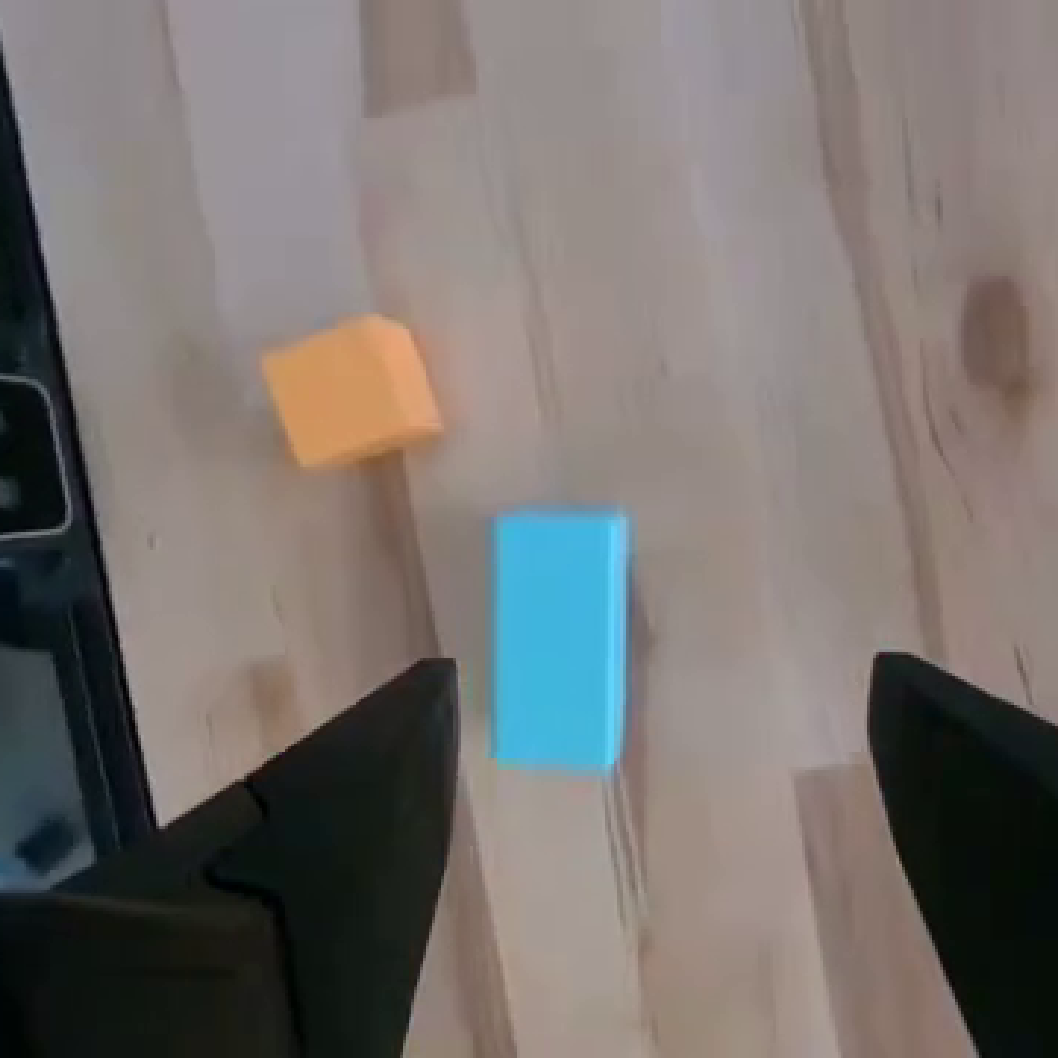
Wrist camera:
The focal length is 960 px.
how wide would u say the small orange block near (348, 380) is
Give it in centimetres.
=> 3.6
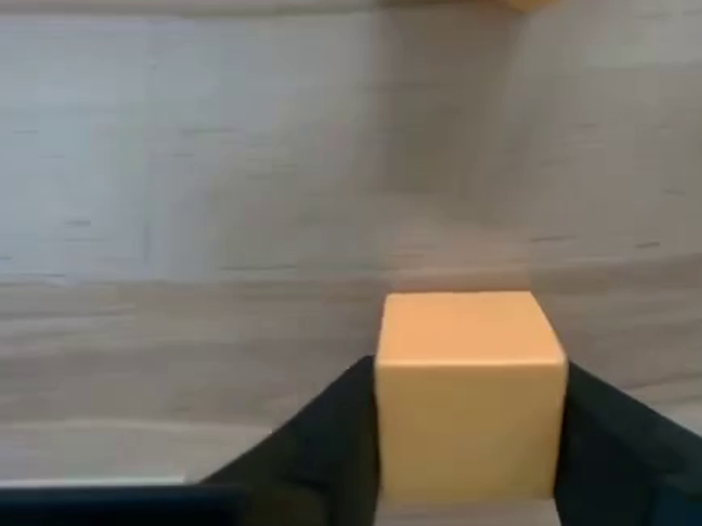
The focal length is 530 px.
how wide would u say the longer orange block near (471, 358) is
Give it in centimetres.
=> 3.0
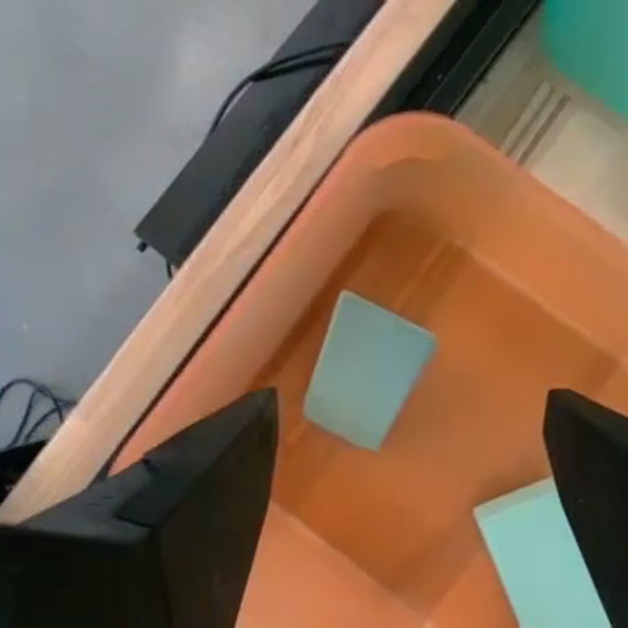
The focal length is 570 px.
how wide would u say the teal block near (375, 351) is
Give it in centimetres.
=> 2.8
